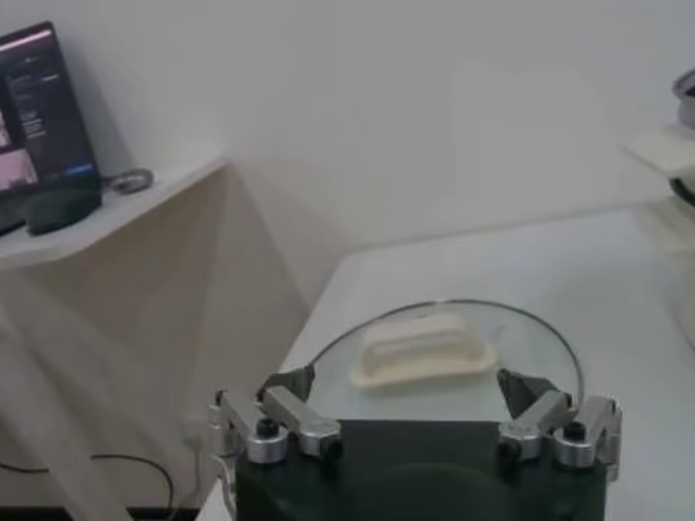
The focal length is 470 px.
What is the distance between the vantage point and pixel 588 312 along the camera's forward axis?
465 mm

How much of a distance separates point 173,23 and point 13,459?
1092mm

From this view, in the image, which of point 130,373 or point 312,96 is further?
point 130,373

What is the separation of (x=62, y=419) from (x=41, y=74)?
73.5 cm

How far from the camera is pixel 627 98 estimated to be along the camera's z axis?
59.8cm

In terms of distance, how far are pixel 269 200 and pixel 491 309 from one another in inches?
17.47

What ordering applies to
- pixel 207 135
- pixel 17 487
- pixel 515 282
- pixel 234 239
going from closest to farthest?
pixel 515 282
pixel 207 135
pixel 234 239
pixel 17 487

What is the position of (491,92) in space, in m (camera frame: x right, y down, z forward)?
(0.205, -0.237, 0.643)

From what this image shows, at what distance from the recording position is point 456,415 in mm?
398

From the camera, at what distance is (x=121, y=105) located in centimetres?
80.8

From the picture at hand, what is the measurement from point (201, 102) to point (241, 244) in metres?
0.245

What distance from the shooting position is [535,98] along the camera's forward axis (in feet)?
2.065

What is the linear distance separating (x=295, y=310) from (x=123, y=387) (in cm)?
50.7

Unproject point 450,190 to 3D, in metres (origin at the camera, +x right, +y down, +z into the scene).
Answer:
(0.162, -0.109, 0.715)

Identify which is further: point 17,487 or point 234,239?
point 17,487

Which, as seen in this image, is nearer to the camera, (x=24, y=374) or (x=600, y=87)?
(x=600, y=87)

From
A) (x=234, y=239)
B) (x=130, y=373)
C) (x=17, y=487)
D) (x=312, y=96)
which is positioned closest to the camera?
(x=312, y=96)

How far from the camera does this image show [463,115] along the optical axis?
665mm

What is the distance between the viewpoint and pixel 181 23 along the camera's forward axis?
2.373 feet

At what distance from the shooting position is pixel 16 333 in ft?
3.693

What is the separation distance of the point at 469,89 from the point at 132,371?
92.2 centimetres

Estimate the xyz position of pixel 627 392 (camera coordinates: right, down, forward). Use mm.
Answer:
(230, 109, 361)

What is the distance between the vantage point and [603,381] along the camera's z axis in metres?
0.379
